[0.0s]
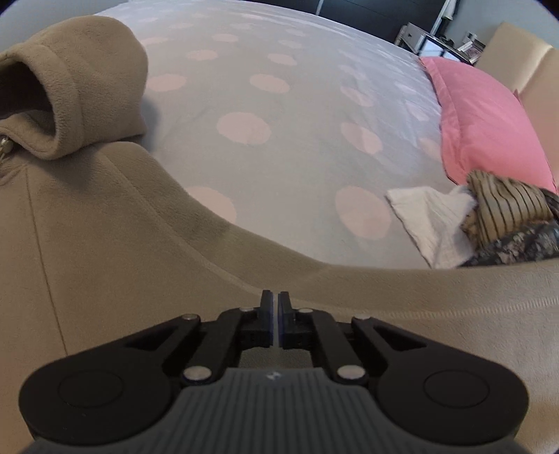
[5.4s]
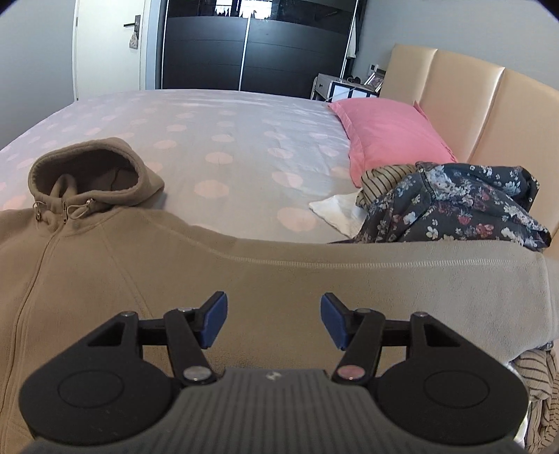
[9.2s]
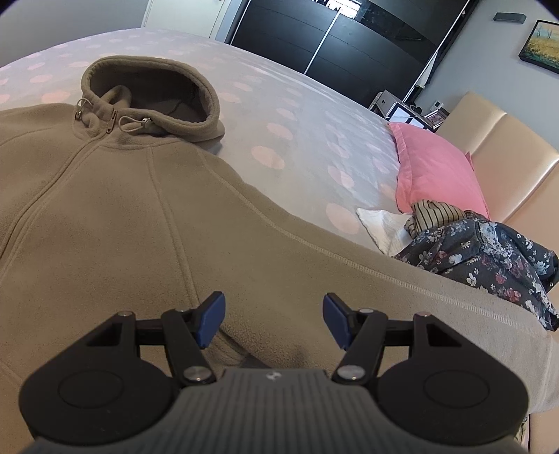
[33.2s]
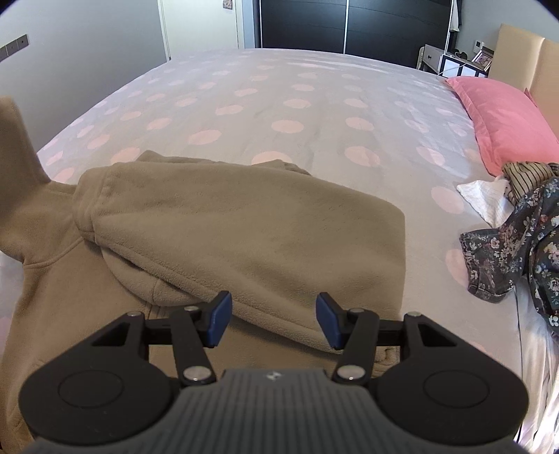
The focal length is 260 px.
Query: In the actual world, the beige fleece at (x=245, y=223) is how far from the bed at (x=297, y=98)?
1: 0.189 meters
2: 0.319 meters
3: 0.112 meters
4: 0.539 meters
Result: 4
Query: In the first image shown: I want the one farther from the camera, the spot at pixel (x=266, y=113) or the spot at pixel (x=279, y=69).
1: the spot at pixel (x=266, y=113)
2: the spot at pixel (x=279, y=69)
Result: 2
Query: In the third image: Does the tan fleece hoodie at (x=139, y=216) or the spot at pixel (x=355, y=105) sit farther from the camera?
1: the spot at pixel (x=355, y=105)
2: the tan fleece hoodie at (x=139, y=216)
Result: 1
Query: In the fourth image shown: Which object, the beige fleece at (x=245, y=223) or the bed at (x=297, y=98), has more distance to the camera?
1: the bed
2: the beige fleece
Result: 1
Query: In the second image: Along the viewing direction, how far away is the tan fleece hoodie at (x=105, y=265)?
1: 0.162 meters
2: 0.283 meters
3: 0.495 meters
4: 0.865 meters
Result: 2
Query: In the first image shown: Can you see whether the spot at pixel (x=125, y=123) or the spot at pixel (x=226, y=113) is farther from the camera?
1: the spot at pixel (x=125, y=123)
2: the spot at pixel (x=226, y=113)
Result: 2
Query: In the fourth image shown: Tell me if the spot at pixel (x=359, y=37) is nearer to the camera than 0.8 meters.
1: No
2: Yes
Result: 1
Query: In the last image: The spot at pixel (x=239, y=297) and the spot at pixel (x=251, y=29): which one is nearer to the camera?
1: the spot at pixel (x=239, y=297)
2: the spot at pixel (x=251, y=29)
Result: 1
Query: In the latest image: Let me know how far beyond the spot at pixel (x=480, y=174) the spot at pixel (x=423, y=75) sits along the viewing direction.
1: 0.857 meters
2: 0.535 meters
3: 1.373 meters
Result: 2
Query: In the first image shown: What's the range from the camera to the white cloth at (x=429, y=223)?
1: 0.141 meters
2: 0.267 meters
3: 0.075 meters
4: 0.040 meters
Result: 2
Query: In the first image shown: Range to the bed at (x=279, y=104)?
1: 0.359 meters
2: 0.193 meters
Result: 1
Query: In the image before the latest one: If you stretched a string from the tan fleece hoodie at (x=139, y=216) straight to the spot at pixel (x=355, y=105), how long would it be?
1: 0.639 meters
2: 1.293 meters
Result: 2
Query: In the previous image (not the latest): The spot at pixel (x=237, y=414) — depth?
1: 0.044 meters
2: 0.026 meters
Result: 1
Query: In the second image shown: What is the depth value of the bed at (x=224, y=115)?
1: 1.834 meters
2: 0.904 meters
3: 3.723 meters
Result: 2
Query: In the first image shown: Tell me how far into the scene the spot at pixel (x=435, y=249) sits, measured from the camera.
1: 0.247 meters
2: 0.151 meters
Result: 1
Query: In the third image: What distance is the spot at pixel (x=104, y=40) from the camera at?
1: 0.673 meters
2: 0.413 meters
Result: 1
